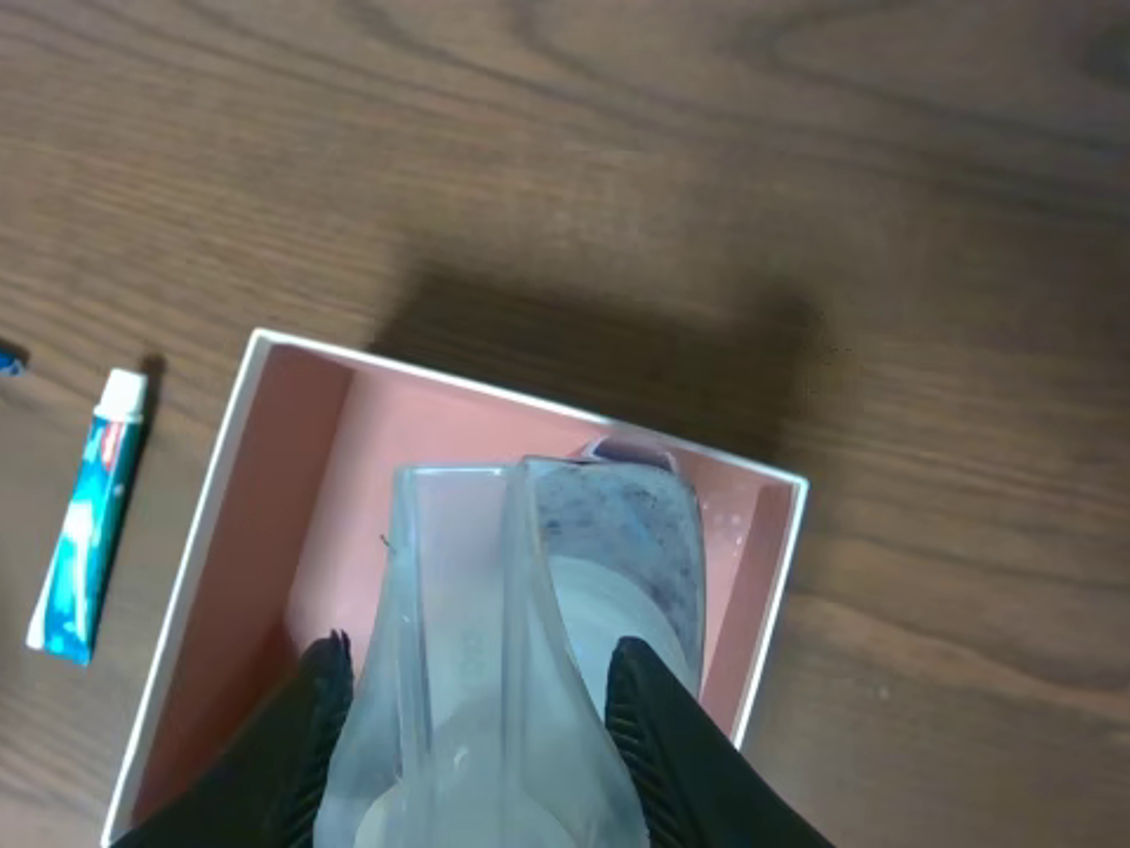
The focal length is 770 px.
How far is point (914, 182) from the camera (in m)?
0.31
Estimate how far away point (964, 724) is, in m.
0.29
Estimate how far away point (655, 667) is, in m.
0.09
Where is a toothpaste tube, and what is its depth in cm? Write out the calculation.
Position in the image: (67, 615)
Opposite edges: (56, 655), (121, 370)
Apparent size = √((121 - 56)² + (655 - 370)²) = 292 px
Actual size ≈ 14.4 cm
Distance = focal length × actual size / apparent size = 770 × 14.4 / 292 = 38.0 cm
